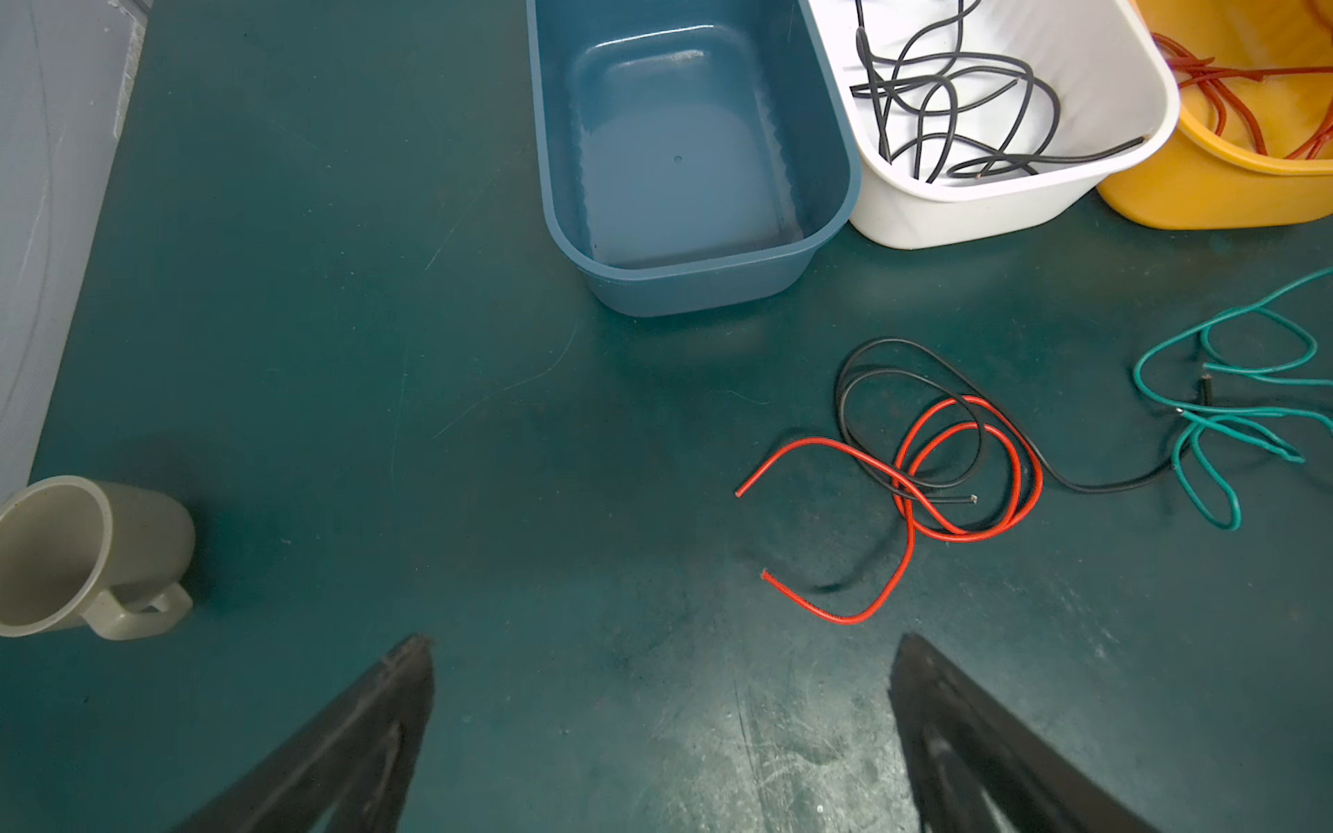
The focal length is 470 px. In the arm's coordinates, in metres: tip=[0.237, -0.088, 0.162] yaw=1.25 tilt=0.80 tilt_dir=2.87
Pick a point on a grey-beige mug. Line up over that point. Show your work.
Grey-beige mug: at (113, 550)
Where the gripper would land: (668, 612)
Error right in the image ≈ -0.259 m
Error up in the image ≈ 0.028 m
Image right, in the arm's axes = (cos(yaw), sin(yaw)) = (cos(1.25), sin(1.25)) = (0.315, 0.949)
Image up, in the arm's axes = (-sin(yaw), cos(yaw)) = (-0.949, 0.315)
Move = error right · image right + error up · image up = -0.259 · (0.315, 0.949) + 0.028 · (-0.949, 0.315) = (-0.108, -0.237) m
New position = tip + move = (0.237, -0.088) + (-0.108, -0.237) = (0.129, -0.325) m
Distance to move = √((-0.108)² + (-0.237)²) = 0.260 m
Lined up before the move (within 0.02 m)? 0.260 ≥ 0.02, so no
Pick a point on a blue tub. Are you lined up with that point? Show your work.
Blue tub: at (700, 169)
Where the gripper would land: (668, 612)
Error right in the image ≈ 0.026 m
Error up in the image ≈ 0.261 m
Image right, in the arm's axes = (cos(yaw), sin(yaw)) = (cos(1.25), sin(1.25)) = (0.315, 0.949)
Image up, in the arm's axes = (-sin(yaw), cos(yaw)) = (-0.949, 0.315)
Move = error right · image right + error up · image up = 0.026 · (0.315, 0.949) + 0.261 · (-0.949, 0.315) = (-0.239, 0.107) m
New position = tip + move = (0.237, -0.088) + (-0.239, 0.107) = (-0.002, 0.019) m
Distance to move = √((-0.239)² + 0.107²) = 0.262 m
Lined up (within 0.02 m)? 0.262 ≥ 0.02, so no
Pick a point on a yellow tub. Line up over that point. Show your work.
Yellow tub: at (1205, 183)
Where the gripper would land: (668, 612)
Error right in the image ≈ 0.290 m
Error up in the image ≈ 0.199 m
Image right, in the arm's axes = (cos(yaw), sin(yaw)) = (cos(1.25), sin(1.25)) = (0.315, 0.949)
Image up, in the arm's axes = (-sin(yaw), cos(yaw)) = (-0.949, 0.315)
Move = error right · image right + error up · image up = 0.290 · (0.315, 0.949) + 0.199 · (-0.949, 0.315) = (-0.098, 0.338) m
New position = tip + move = (0.237, -0.088) + (-0.098, 0.338) = (0.139, 0.250) m
Distance to move = √((-0.098)² + 0.338²) = 0.352 m
Lined up before the move (within 0.02 m)? 0.352 ≥ 0.02, so no
